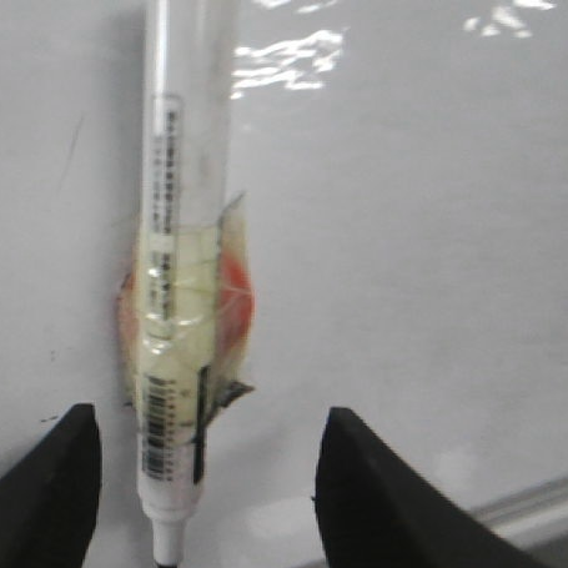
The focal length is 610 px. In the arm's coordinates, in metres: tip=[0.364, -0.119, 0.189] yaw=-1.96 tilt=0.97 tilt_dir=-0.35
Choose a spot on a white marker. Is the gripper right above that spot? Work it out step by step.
White marker: at (190, 31)
Spot straight below the gripper: (210, 483)
Offset right in the image ≈ -0.003 m
Offset up in the image ≈ 0.053 m
Image right, in the arm's axes = (cos(yaw), sin(yaw)) = (cos(-1.96), sin(-1.96)) = (-0.379, -0.925)
Image up, in the arm's axes = (-sin(yaw), cos(yaw)) = (0.925, -0.379)
Move = offset right * image right + offset up * image up = -0.003 * (-0.379, -0.925) + 0.053 * (0.925, -0.379) = (0.050, -0.017) m
New position = tip + move = (0.364, -0.119) + (0.050, -0.017) = (0.414, -0.136) m
Distance to move = sqrt(0.050^2 + (-0.017)^2) = 0.053 m
Lined up (within 0.02 m)? 0.053 >= 0.02, so no
